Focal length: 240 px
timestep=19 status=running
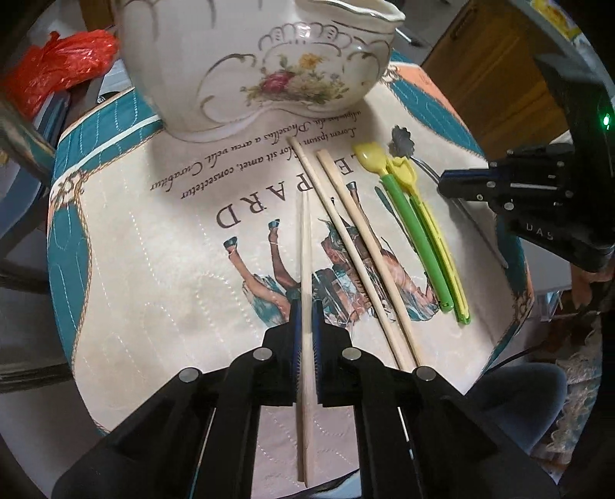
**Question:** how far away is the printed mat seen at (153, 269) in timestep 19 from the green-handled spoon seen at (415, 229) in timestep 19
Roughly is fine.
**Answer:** Approximately 17 cm

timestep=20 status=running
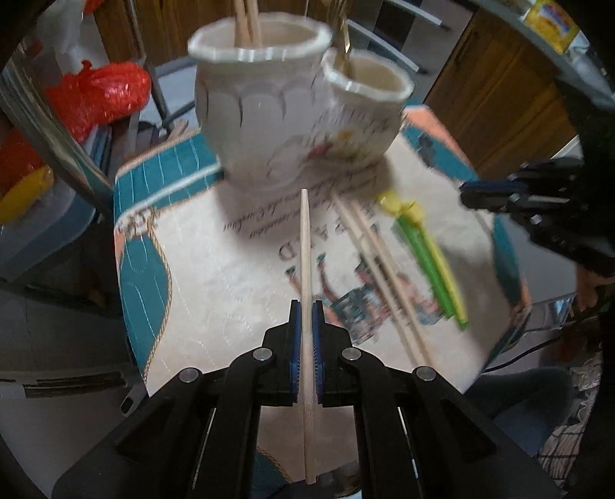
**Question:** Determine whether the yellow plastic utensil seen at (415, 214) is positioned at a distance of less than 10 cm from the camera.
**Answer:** No

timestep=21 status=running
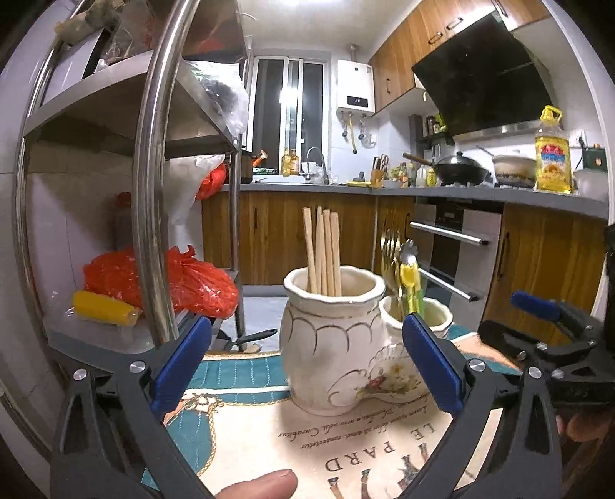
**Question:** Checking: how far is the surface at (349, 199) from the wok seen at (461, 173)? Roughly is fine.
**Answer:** Approximately 78 cm

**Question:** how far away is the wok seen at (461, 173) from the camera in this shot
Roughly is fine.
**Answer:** Approximately 103 cm

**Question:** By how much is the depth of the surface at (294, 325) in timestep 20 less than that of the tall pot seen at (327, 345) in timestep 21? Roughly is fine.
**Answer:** 6 cm

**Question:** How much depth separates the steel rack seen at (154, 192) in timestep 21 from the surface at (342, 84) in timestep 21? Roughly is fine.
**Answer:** Approximately 154 cm

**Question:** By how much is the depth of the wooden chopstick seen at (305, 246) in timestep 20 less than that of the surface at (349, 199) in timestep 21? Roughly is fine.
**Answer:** 143 cm

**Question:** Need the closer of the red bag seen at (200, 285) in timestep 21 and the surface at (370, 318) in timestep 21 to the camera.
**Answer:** The surface at (370, 318) in timestep 21

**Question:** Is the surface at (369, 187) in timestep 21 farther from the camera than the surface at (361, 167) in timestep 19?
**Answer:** Yes

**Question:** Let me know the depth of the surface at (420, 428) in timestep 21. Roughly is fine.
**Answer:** Approximately 16 cm

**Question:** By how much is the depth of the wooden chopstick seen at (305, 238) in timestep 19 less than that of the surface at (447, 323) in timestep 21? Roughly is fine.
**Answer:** 5 cm

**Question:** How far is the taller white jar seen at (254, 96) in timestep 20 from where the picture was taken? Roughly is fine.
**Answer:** Approximately 10 cm

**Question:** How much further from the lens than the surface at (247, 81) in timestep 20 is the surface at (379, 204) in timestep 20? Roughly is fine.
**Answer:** Approximately 12 cm

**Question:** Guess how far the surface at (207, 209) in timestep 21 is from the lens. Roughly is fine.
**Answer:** Approximately 147 cm

